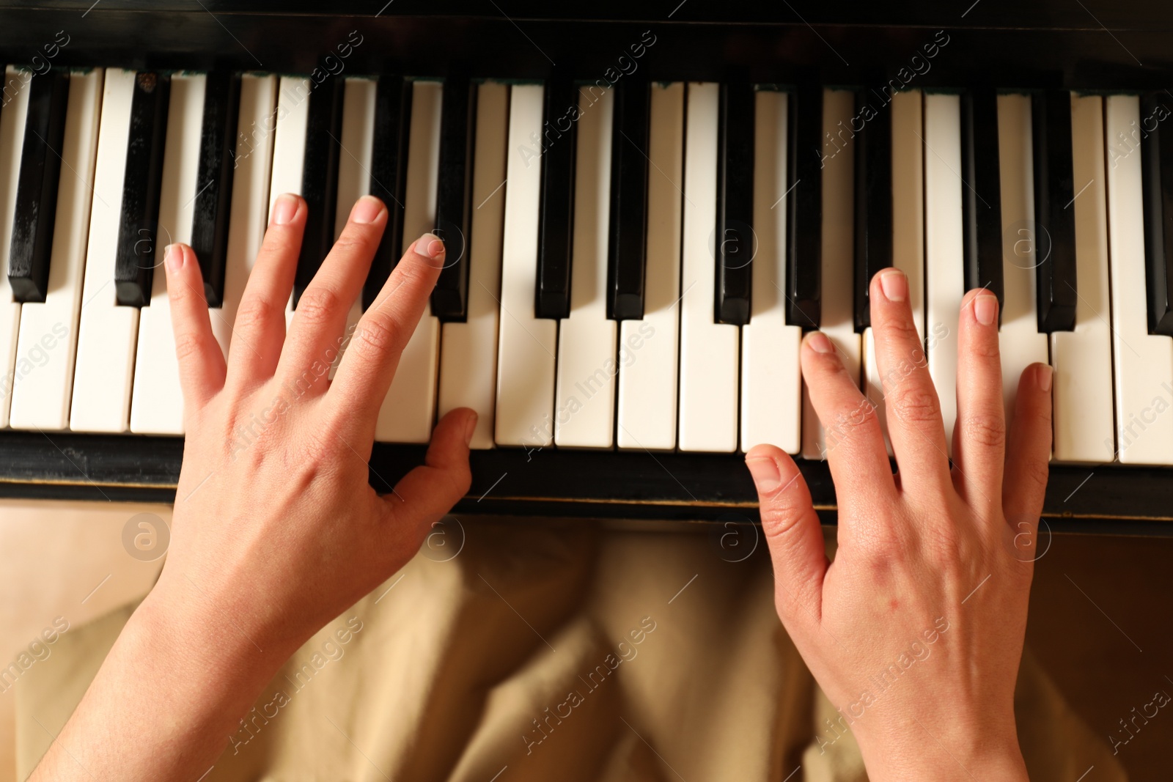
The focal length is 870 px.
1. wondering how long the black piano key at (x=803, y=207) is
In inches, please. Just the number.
3.7
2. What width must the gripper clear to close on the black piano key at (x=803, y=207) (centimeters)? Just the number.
1.3
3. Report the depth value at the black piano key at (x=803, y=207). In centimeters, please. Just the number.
33.2
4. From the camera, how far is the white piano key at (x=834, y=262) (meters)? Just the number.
0.340
